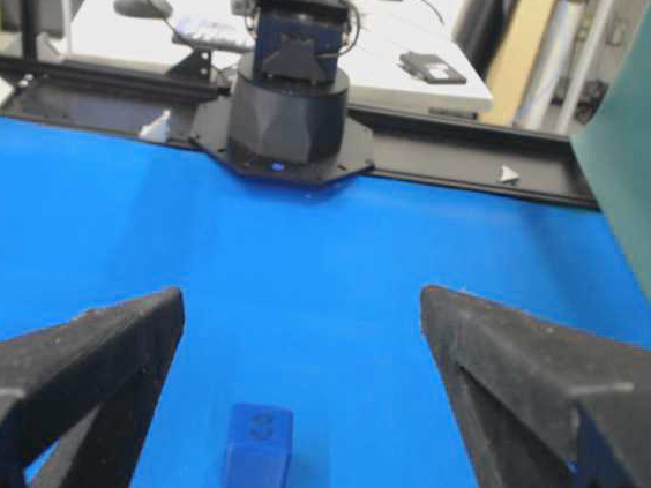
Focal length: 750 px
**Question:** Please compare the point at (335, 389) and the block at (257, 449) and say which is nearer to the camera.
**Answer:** The block at (257, 449) is the nearer one.

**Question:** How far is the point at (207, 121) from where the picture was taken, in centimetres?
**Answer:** Looks like 81.4 cm.

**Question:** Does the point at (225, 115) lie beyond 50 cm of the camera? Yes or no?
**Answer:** yes

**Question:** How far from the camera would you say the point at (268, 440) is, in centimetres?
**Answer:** The camera is 44.1 cm from the point at (268, 440).

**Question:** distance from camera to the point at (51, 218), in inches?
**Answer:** Looks like 25.4 in.

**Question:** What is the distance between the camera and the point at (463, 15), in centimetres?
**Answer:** The camera is 227.1 cm from the point at (463, 15).

